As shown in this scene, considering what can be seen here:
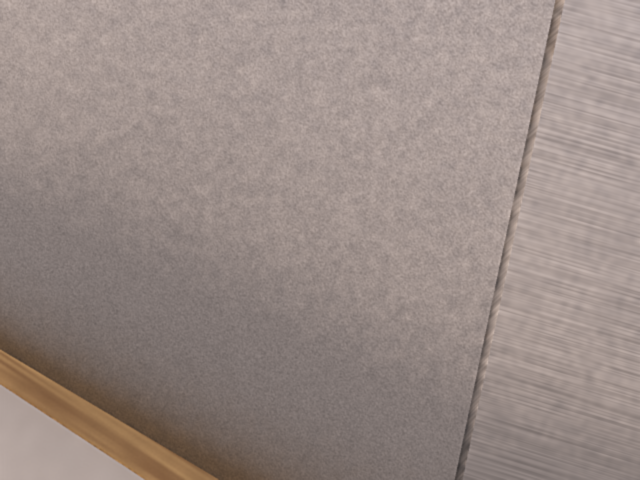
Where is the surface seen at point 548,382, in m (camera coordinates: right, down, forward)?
(0.066, 0.041, 0.632)

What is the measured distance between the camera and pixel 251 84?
64.6 centimetres

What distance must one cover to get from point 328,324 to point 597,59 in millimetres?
151

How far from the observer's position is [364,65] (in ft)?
2.02

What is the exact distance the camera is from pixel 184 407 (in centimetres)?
73.9

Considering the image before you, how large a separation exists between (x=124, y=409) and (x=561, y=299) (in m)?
0.20

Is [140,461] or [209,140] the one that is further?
[140,461]

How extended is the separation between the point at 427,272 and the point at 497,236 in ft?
0.10

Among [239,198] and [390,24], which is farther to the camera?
[239,198]

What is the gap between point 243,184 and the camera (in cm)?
66.9

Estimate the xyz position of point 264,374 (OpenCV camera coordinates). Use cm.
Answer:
(-1.8, 4.3, 70.7)

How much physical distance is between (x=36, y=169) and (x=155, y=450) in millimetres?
107

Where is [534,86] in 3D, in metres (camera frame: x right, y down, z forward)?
(0.057, -0.041, 0.584)

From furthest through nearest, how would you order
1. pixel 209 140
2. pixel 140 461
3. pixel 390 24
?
1. pixel 140 461
2. pixel 209 140
3. pixel 390 24

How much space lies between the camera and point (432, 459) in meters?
0.68

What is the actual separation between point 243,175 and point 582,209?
12.1 cm

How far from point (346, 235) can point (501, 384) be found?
6.4 cm

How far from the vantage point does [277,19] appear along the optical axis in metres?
0.63

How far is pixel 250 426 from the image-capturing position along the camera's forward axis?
28.48 inches

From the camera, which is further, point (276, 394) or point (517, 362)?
point (276, 394)

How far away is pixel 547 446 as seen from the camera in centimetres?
64.7

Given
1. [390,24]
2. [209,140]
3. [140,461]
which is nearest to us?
[390,24]

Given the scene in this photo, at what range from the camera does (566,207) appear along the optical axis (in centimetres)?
59.4
